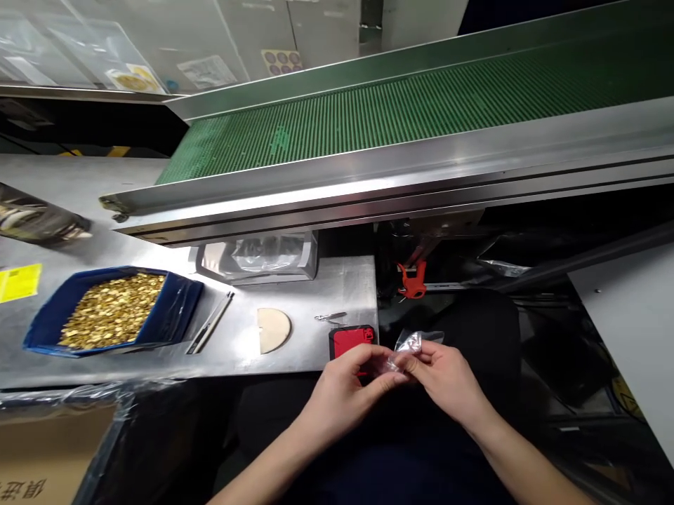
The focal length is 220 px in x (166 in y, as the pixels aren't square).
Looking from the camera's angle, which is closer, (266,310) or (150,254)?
(266,310)

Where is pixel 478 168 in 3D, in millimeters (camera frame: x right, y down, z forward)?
(153, -122, 217)

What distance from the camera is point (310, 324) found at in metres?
0.437

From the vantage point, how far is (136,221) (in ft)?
1.197

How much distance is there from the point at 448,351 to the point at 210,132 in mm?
625

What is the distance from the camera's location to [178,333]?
451mm

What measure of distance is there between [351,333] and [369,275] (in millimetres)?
162

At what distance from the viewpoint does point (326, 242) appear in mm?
596

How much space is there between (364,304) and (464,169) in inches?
13.92

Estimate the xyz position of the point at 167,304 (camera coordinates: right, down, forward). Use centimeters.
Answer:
(-27.2, 11.4, 43.1)

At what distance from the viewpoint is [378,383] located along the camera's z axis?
263 millimetres

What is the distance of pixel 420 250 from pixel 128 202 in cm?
48.7

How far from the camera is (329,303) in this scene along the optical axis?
46.0cm

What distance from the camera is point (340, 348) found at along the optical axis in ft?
1.237

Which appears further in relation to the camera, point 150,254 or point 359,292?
point 150,254

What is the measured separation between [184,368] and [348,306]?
30.7cm

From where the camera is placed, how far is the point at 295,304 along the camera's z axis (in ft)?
1.532

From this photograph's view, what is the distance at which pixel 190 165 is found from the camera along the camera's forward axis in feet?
1.364

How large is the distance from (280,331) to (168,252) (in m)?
0.358

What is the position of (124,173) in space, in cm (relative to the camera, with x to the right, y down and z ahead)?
(-53.9, -27.4, 70.1)
